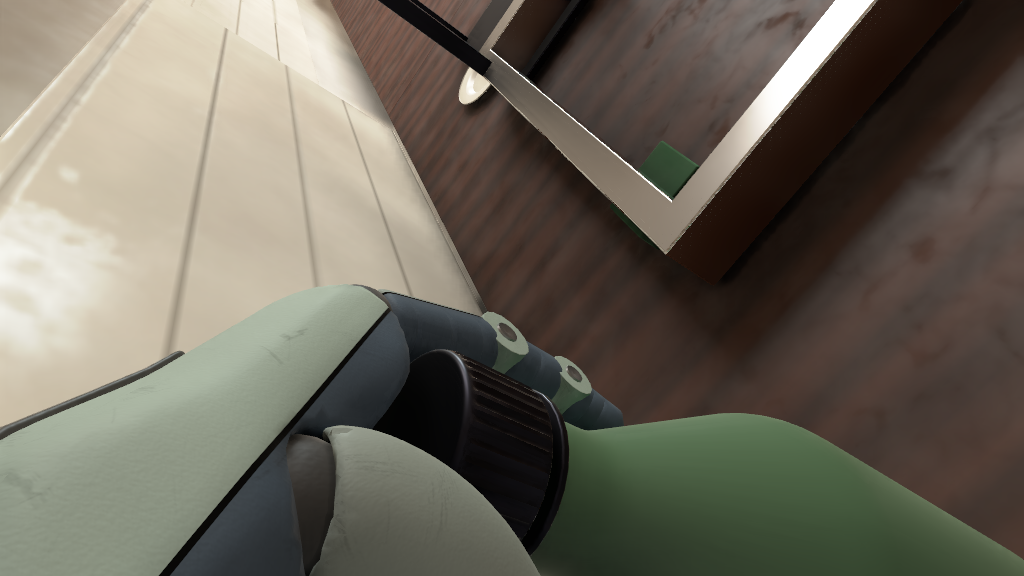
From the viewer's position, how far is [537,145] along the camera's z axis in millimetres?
779

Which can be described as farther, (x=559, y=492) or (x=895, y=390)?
(x=895, y=390)

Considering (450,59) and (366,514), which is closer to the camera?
(366,514)

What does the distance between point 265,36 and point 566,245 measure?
4.328 feet

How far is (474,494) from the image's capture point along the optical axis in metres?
0.09

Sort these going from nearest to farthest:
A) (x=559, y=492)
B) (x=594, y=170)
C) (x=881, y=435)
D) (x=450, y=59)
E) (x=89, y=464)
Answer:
(x=89, y=464), (x=559, y=492), (x=881, y=435), (x=594, y=170), (x=450, y=59)

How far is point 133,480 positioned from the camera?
0.204ft

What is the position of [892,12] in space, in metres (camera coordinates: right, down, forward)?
(0.226, -0.164, 0.408)

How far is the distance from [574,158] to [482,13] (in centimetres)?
61.6

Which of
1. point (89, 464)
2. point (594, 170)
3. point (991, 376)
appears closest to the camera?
point (89, 464)

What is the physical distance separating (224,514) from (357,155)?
2.941ft

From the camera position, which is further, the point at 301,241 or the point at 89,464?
the point at 301,241

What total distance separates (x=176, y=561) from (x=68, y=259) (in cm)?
38.0

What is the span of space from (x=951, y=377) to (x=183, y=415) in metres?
0.38

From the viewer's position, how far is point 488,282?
73.9 centimetres

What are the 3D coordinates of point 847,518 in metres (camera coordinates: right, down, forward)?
(0.065, 0.045, 0.133)

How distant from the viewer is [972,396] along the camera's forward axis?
33.7 cm

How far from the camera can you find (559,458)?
0.11m

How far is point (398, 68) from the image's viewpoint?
1332 millimetres

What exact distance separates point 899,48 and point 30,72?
851 mm

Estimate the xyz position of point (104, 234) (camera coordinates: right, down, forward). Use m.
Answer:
(-0.244, -0.032, 0.411)

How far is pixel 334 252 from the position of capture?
0.61 m

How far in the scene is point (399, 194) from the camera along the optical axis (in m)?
0.89
